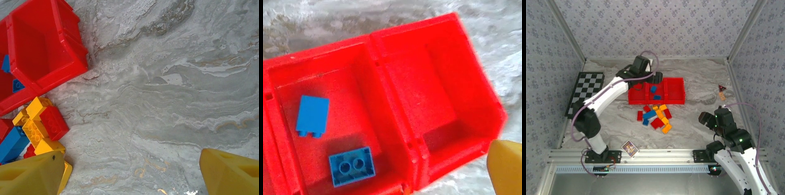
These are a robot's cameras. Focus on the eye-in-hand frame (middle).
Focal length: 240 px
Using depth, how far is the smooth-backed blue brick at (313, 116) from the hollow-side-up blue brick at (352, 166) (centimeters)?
7.2 centimeters
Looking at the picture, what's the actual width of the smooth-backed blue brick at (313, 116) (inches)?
Around 1.3 inches, I'd say.
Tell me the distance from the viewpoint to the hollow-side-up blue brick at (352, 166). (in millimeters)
It's roughly 272 millimeters from the lens.
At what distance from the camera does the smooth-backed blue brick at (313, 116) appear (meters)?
The depth is 0.266 meters.
